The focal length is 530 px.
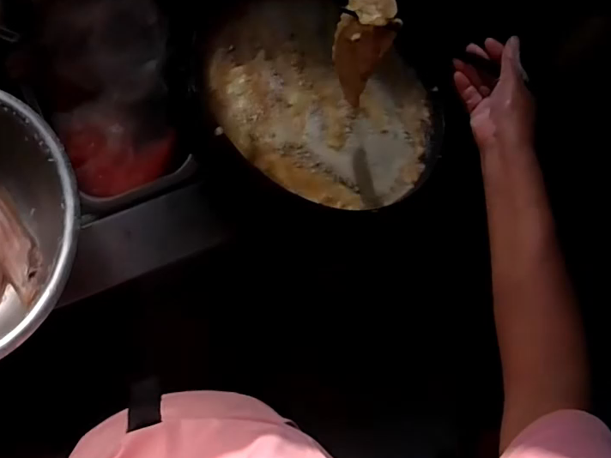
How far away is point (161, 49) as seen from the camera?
736mm

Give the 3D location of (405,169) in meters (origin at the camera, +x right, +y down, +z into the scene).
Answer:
(0.151, -0.086, 0.766)

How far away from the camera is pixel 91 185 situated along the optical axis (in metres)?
0.743

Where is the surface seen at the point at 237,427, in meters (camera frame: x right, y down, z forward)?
(-0.049, 0.160, 0.406)

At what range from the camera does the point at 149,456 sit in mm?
371

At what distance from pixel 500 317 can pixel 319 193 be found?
30.9cm

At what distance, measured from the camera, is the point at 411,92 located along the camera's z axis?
2.670 feet

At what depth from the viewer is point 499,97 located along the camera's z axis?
489mm

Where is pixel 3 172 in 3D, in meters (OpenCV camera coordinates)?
(-0.379, -0.077, 0.589)

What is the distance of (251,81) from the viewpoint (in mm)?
701

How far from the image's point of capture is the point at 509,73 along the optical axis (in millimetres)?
491

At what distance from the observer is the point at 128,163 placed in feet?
2.525

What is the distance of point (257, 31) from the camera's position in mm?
725

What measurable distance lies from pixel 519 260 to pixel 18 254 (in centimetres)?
54.5
